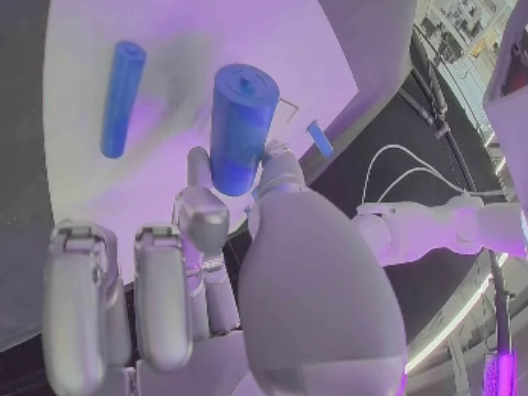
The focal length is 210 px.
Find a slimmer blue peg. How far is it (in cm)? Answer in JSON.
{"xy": [119, 96], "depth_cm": 7.6}
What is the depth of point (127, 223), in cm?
18.1
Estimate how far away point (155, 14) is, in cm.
7.3
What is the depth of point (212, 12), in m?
0.088
